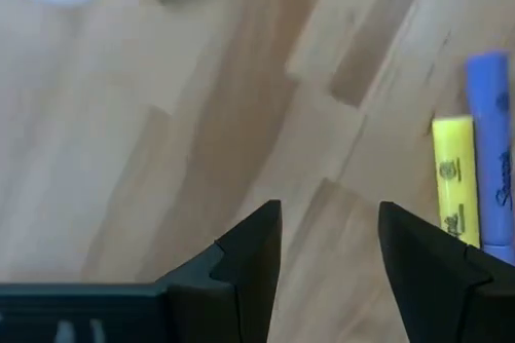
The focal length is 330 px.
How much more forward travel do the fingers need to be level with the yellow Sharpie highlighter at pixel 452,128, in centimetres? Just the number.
5.7

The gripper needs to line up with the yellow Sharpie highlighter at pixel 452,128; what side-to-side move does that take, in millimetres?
right by 59

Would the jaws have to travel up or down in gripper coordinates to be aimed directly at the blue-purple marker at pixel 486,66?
up

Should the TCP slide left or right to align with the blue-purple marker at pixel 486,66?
right

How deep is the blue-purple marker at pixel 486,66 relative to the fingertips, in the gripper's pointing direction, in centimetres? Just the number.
6.5

